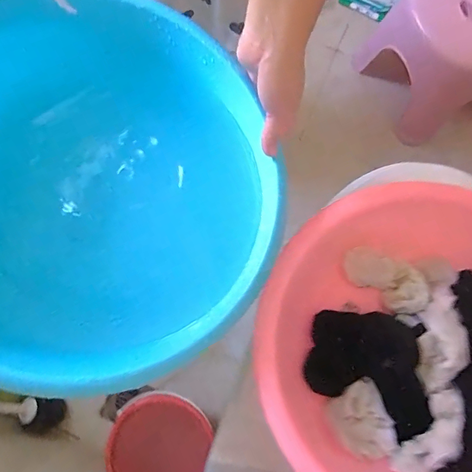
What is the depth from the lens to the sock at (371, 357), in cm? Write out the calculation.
Edge pixels: (398, 320), (398, 442)
True size across the line of sight ~ 15.9 cm
Size in the image = 442 - 320 = 122 px
Focal length ~ 400 px
Distance = focal length * true size / size in the image = 400 * 15.9 / 122 = 52.1 cm
